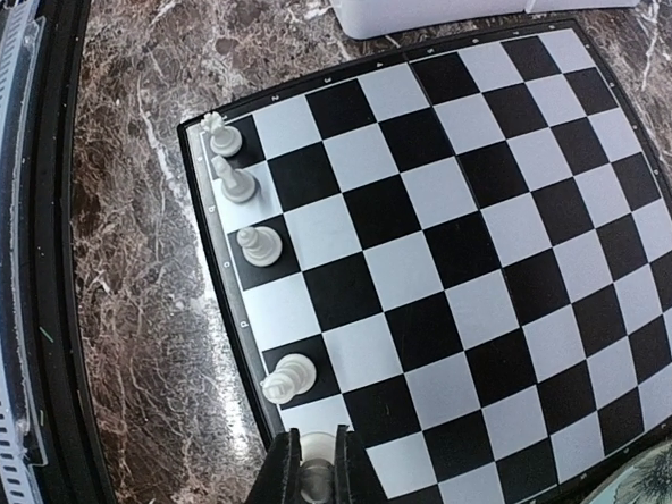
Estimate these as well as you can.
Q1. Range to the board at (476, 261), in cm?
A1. 18.6 cm

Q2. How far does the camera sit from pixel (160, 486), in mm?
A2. 193 mm

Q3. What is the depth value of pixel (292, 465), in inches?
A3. 2.9 in

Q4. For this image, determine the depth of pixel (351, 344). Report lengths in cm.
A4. 18.4 cm

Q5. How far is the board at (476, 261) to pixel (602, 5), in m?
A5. 0.250 m

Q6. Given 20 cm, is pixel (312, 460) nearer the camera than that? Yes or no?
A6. yes

